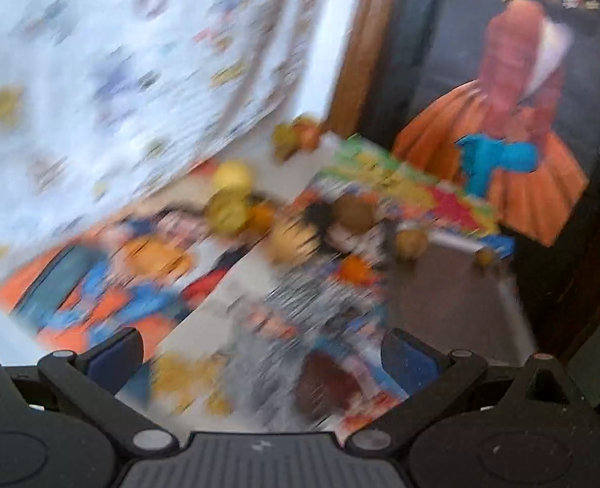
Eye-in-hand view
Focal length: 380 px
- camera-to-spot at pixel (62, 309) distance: 26 cm
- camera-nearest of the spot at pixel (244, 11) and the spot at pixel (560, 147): The spot at pixel (244, 11)
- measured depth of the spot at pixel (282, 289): 38 cm
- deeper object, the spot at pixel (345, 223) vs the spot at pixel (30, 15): The spot at pixel (345, 223)
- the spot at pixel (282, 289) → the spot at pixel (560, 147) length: 96 cm
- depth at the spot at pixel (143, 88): 30 cm
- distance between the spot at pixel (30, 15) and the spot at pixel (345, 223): 43 cm
